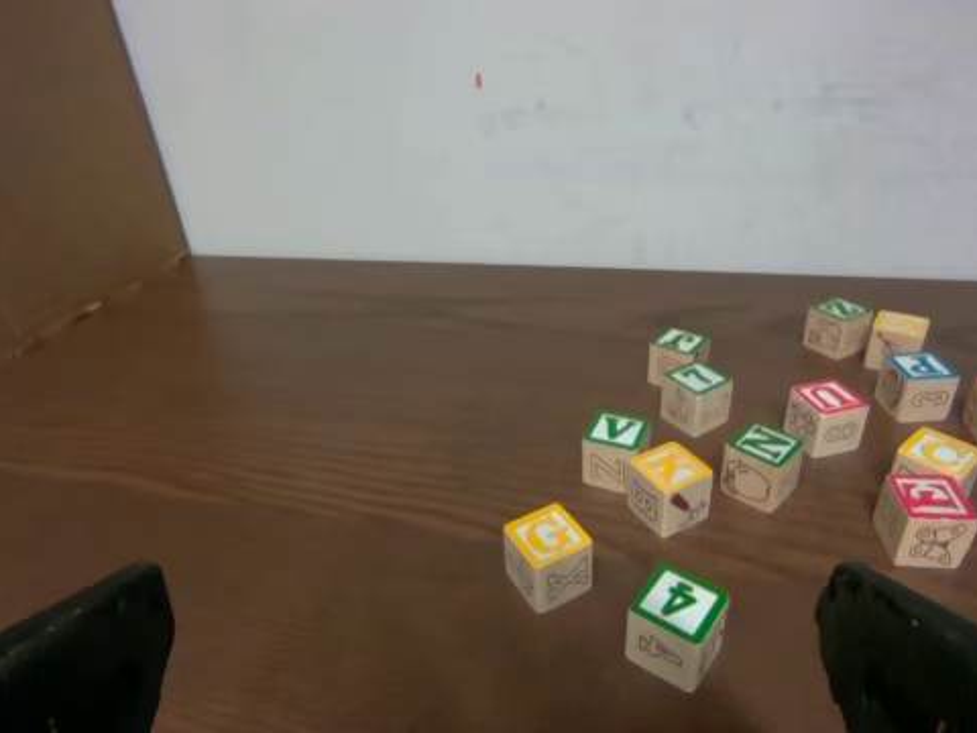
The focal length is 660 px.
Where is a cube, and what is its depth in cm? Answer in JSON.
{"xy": [925, 518], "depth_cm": 28.4}
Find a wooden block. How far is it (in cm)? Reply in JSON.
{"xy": [680, 603], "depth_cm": 25.7}
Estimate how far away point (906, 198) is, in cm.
52.3
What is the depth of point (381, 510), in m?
0.358
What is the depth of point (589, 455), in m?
0.353
